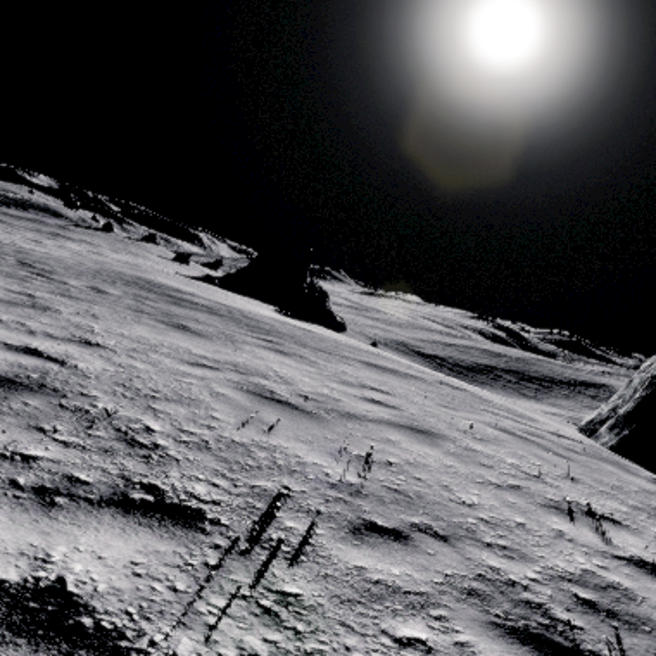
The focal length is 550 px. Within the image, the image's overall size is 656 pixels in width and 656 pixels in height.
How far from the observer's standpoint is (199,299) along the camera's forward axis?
53.8 ft

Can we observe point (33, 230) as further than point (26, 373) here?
Yes

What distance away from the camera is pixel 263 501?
11.2ft

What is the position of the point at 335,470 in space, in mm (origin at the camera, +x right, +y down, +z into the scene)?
(72, 1155, 4320)

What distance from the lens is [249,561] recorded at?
103 inches

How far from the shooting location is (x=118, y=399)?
15.4 feet

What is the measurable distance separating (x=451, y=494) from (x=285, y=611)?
249 centimetres

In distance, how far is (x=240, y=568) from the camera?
254 centimetres

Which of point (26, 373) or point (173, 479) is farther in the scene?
point (26, 373)

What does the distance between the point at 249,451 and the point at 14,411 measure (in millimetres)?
1604

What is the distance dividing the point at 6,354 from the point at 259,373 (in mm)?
3017

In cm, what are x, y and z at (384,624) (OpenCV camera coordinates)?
(26, 134, 237)

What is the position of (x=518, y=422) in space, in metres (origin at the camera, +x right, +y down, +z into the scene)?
(3.48, 1.75, 9.69)

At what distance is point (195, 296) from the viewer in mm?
17271

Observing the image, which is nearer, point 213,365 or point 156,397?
point 156,397

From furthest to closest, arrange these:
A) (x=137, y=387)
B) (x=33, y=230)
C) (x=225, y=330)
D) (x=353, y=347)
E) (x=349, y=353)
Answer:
(x=33, y=230) > (x=353, y=347) > (x=349, y=353) > (x=225, y=330) > (x=137, y=387)

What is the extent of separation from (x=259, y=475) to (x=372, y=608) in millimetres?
1532

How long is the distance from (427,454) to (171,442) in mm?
2614

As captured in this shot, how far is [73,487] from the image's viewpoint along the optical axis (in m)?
2.95

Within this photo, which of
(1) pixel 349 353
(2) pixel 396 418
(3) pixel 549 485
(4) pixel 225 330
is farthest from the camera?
(1) pixel 349 353

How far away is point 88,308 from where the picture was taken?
9.36m

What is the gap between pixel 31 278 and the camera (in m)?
11.5

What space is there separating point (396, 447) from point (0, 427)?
11.0ft
